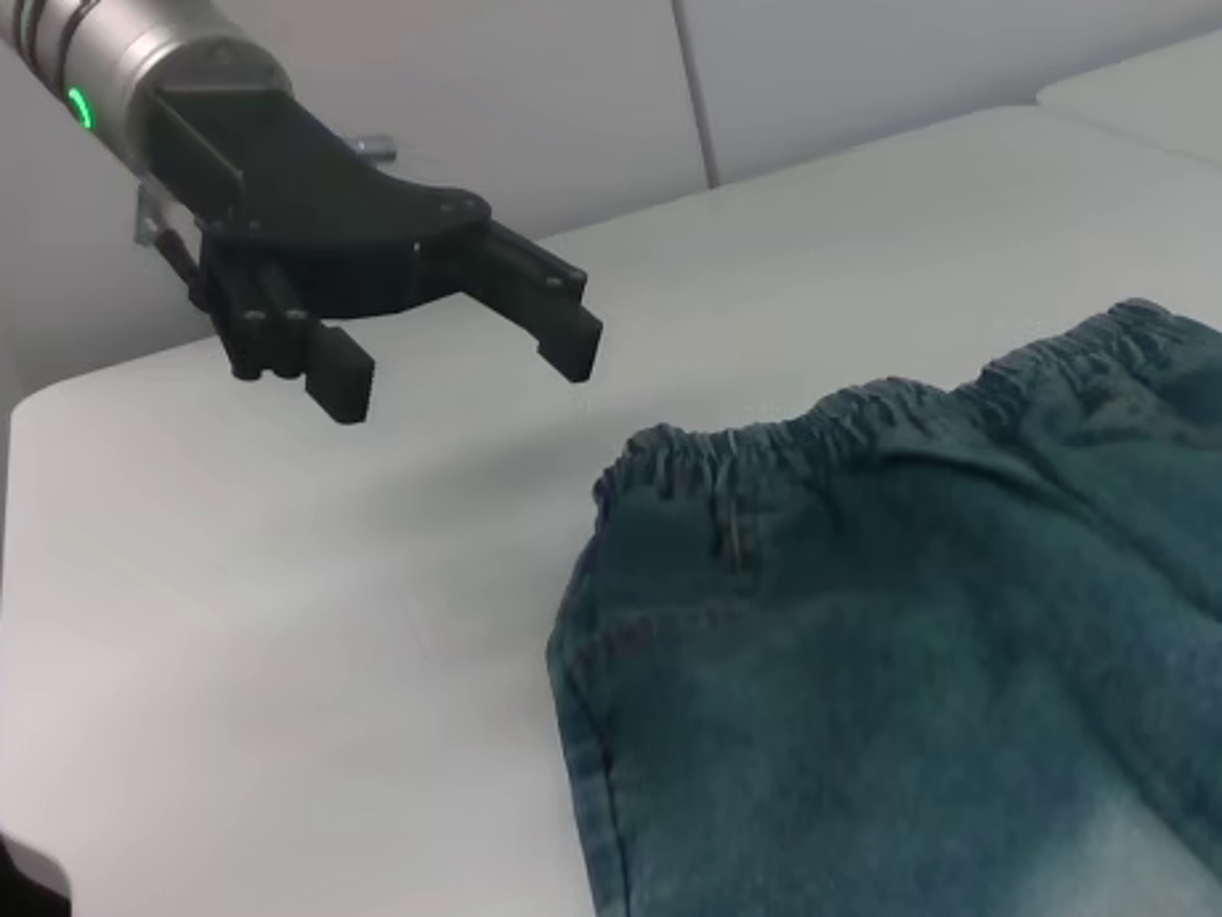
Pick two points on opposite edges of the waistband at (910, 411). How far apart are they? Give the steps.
Real size ≈ 23.8 cm
Opposite edges: (595, 495), (1211, 331)
Apparent size = sqrt((1211 - 595)^2 + (495 - 331)^2) = 637 px
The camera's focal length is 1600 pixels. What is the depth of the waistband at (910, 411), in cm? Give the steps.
Distance = focal length * real size / apparent size = 1600 * 23.8 / 637 = 59.8 cm
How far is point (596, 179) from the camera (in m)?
0.902
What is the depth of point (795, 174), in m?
0.922
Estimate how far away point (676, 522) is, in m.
0.560
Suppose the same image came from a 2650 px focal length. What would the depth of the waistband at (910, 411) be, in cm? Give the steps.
Distance = focal length * real size / apparent size = 2650 * 23.8 / 637 = 99.0 cm
